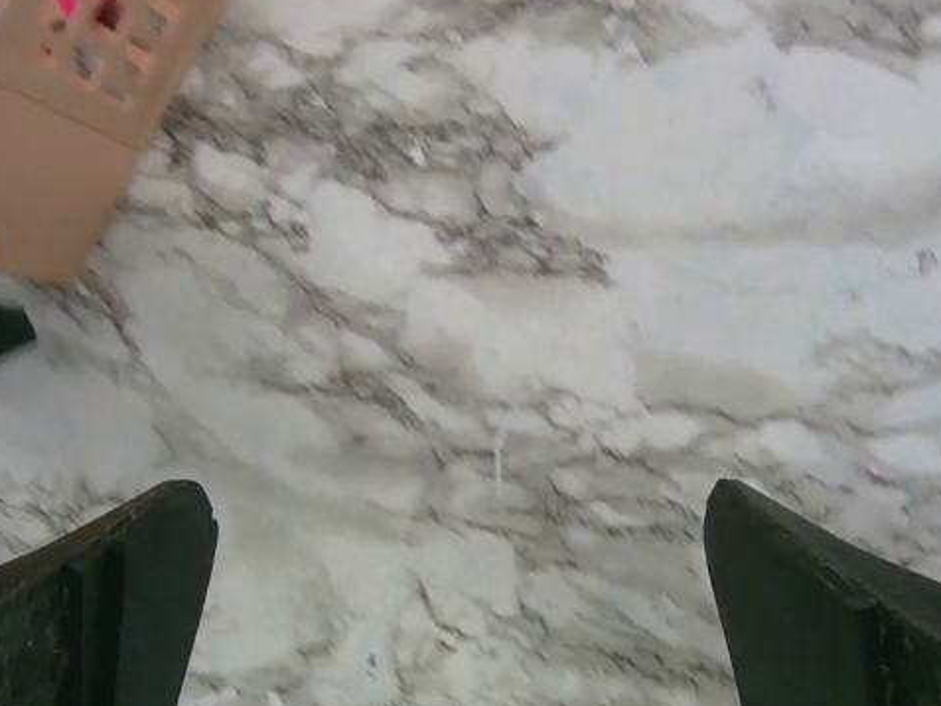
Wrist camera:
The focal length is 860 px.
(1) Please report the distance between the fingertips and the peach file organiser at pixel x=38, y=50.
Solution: roughly 250 millimeters
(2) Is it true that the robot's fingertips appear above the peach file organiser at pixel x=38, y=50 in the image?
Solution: no
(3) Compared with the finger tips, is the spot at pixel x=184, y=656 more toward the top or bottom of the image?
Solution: bottom
